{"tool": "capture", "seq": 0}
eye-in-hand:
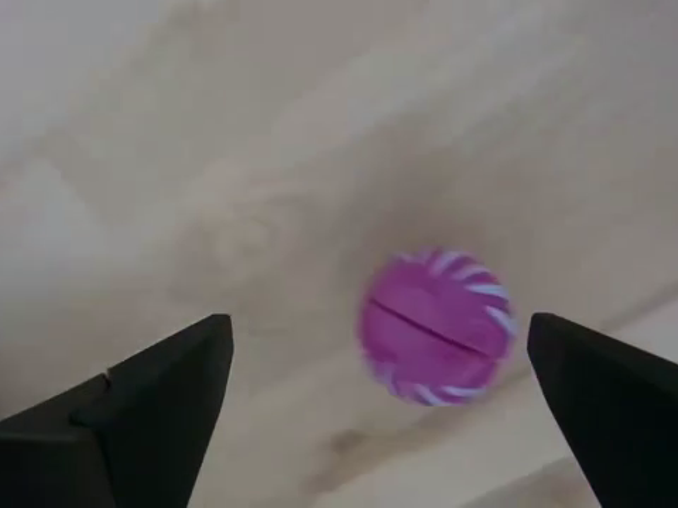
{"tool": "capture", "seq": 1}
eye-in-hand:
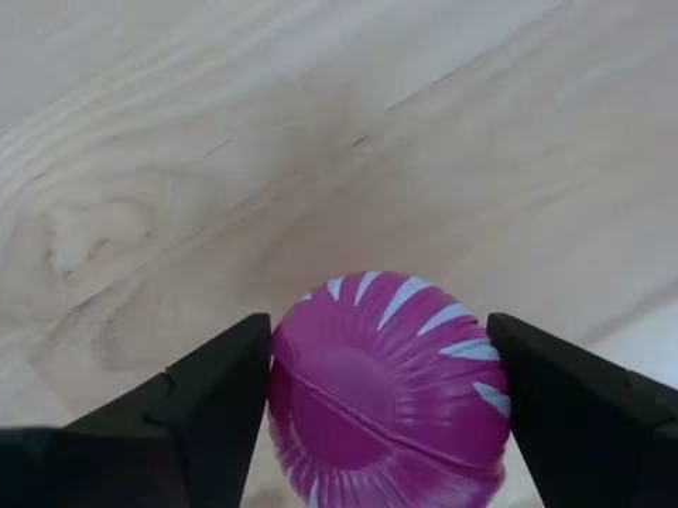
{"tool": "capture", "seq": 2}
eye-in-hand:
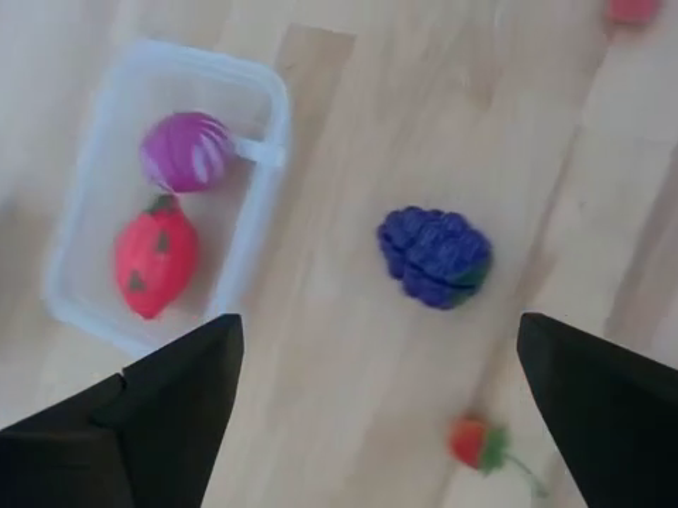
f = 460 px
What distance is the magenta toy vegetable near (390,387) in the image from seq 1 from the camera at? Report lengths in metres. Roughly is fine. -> I'd say 0.08 metres.
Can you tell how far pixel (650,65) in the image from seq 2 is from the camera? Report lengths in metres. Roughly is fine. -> 0.24 metres or so.
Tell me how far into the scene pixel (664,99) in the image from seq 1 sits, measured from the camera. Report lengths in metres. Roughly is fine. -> I'd estimate 0.13 metres.
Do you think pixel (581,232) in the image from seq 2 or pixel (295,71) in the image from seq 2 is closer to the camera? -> The closer one is pixel (581,232) in the image from seq 2.
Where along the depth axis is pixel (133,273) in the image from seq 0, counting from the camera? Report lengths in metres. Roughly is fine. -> Its depth is about 0.20 metres.
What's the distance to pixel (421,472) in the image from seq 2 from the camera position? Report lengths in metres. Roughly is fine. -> I'd estimate 0.25 metres.
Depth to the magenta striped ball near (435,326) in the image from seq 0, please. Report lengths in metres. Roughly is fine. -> About 0.14 metres.
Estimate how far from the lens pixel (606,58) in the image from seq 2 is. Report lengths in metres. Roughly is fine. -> That's 0.24 metres.
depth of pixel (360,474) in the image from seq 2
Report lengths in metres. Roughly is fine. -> Its depth is about 0.26 metres.
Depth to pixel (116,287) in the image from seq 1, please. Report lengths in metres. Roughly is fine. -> Roughly 0.13 metres.
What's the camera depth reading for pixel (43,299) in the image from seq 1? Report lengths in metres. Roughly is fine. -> 0.13 metres, roughly.
